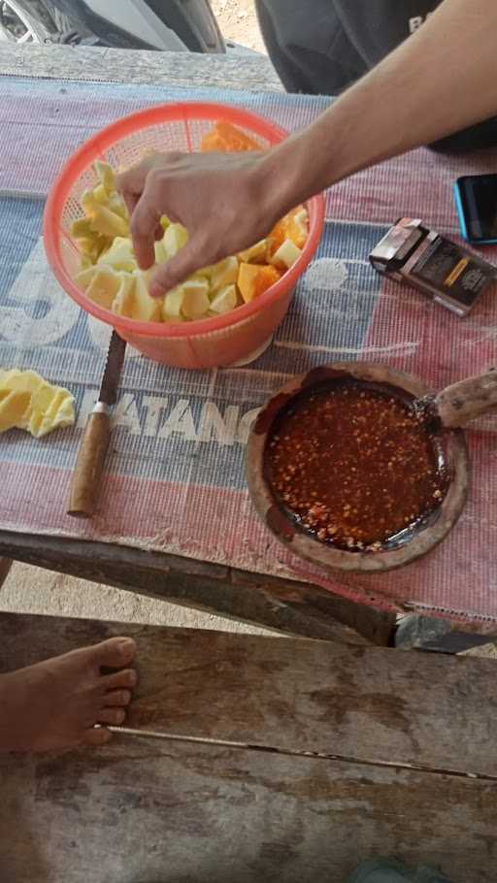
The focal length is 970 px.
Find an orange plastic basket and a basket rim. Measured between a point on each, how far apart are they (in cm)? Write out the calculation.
Orange plastic basket: at (131, 150), depth ≈ 94.5 cm
Basket rim: at (99, 152), depth ≈ 90.9 cm
Offset in the image plane ≈ 2.9 cm
Depth offset = 94.5 - 90.9 = 3.6 cm
Total distance = sqrt(offset in the image plane^2 + depth offset^2) = sqrt(2.9^2 + 3.6^2) = 4.6 cm
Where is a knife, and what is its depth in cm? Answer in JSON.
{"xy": [96, 438], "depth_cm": 88.3}
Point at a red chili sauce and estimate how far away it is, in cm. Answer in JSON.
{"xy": [354, 466], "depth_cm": 84.1}
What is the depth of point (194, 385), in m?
0.924
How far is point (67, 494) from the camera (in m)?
0.882
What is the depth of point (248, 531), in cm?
85.5
